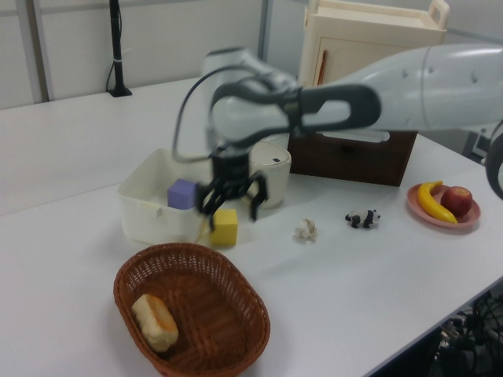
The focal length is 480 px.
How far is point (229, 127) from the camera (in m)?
0.698
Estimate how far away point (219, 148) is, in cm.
83.2
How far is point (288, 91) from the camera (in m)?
0.662
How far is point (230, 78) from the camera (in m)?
0.784
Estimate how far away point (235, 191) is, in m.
0.915
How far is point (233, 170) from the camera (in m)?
0.866
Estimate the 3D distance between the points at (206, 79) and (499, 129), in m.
0.450
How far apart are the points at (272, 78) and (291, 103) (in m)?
0.111
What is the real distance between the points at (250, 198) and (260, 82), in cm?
27.6
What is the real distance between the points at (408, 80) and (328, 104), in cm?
10.3
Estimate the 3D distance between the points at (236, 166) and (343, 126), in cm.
27.4
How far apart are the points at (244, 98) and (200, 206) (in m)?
0.281
